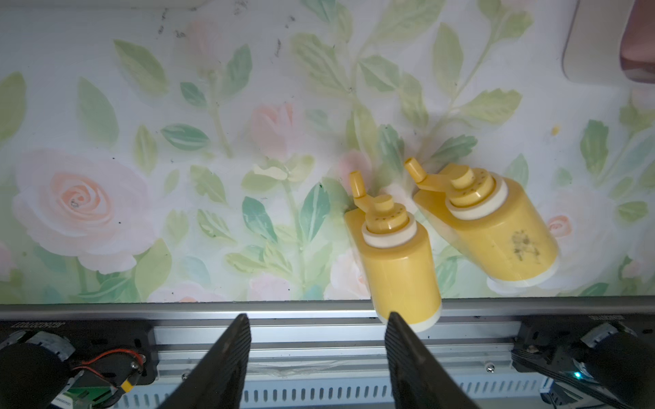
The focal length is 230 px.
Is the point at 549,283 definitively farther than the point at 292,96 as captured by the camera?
Yes

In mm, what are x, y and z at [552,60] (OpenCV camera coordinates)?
(198, -110, 195)

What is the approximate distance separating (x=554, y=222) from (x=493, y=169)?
3.71 inches

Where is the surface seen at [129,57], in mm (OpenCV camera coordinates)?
(-145, -100, 174)

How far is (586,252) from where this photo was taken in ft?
0.819

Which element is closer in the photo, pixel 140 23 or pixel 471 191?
pixel 471 191

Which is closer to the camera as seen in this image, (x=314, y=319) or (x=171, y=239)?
(x=171, y=239)

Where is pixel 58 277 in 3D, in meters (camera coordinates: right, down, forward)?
(-0.246, 0.070, 0.215)

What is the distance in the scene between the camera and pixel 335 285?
0.783 ft

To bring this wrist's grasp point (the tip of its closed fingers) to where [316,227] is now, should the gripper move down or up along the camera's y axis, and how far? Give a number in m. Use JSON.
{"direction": "up", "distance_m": 0.024}

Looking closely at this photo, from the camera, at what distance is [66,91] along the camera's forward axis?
0.580 feet

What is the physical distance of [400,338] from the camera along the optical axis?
0.263 ft

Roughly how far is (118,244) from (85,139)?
8.8cm

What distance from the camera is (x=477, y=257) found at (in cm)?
16.1

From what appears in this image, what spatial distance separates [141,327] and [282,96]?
26.2 cm

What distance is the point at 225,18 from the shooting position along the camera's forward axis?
6.76 inches

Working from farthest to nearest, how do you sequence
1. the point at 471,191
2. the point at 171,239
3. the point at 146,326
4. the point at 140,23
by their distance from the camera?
the point at 146,326 > the point at 171,239 > the point at 140,23 > the point at 471,191

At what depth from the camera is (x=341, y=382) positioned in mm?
274

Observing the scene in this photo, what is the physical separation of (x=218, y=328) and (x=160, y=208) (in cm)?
13.4

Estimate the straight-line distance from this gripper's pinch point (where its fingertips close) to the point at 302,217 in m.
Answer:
0.127

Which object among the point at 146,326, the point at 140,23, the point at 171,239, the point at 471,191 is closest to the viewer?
the point at 471,191

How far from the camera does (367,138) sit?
7.94 inches

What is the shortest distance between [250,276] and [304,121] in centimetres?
15.0

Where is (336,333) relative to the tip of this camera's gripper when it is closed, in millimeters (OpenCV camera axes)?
(18, 90, 161)

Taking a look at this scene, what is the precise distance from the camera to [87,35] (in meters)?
0.169

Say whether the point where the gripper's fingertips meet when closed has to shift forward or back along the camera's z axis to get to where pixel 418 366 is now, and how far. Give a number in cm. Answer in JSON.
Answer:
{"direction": "back", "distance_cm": 2.8}

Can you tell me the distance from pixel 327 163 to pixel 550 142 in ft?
0.689
